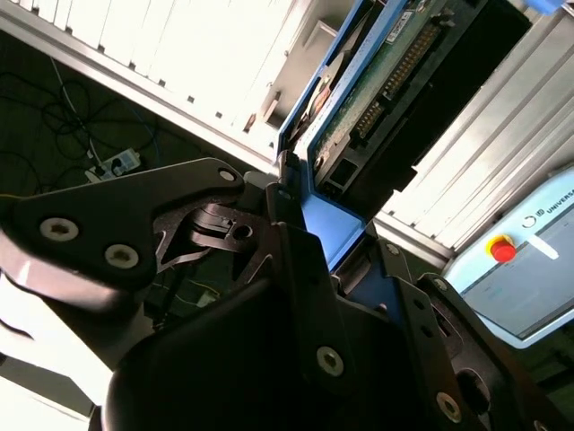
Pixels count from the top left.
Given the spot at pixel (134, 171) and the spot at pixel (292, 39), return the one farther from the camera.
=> spot at pixel (134, 171)
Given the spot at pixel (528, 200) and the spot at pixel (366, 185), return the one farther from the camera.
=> spot at pixel (528, 200)
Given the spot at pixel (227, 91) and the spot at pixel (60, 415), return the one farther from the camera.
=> spot at pixel (227, 91)
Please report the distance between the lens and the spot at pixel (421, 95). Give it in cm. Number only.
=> 11.5
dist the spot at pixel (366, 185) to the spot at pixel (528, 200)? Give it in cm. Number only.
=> 43.8
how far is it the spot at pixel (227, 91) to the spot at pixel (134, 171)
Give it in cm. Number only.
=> 108.4
